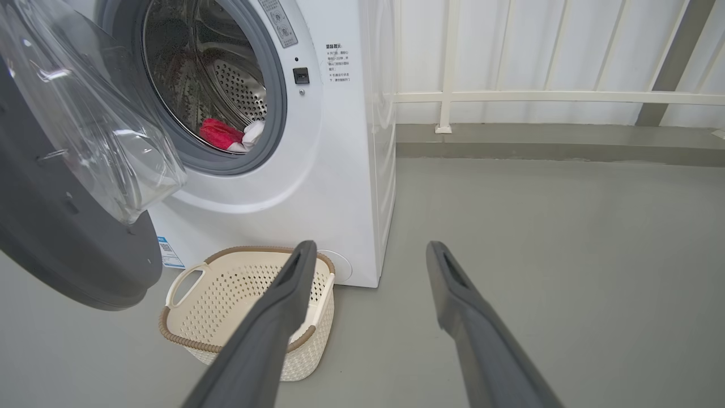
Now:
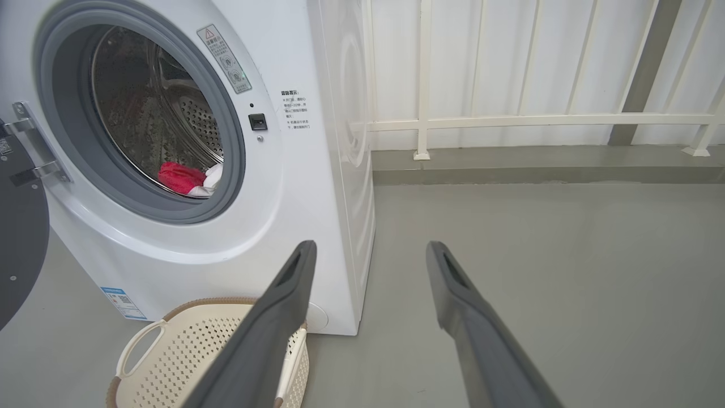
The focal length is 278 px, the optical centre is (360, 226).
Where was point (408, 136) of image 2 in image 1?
[431, 109]
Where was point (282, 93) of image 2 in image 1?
[327, 46]
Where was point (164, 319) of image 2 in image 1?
[205, 262]
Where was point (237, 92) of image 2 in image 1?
[283, 46]
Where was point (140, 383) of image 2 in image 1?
[185, 314]
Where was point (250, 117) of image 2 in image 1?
[294, 70]
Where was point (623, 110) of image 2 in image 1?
[653, 88]
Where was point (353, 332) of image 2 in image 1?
[375, 285]
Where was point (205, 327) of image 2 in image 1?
[240, 273]
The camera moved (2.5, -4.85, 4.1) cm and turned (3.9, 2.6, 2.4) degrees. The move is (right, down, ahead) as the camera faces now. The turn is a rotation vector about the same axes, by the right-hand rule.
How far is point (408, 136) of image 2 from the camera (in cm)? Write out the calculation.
Same point in image 1: (431, 109)
Lens distortion: small
Corrected for the turn = (431, 109) rotated by (-3.9, -2.6, -2.4) degrees = (412, 129)
Disparity in y = 129 - 136 = -7 px, too small to triangulate
Depth ~ 137.1 cm
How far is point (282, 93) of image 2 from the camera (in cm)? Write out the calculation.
Same point in image 1: (327, 46)
Lens distortion: small
Corrected for the turn = (327, 46) rotated by (-3.9, -2.6, -2.4) degrees = (309, 72)
Disparity in x = 309 - 282 = 27 px
Pixels from centre = 309 - 360 = -51 px
Depth = (focal length * move right - pixels from centre * move ahead) / disparity = (278 * 2.5 - (-51) * 4.1) / 27 = (695 - (-209.1)) / 27 = 904.1 / 27 = 33.5 cm
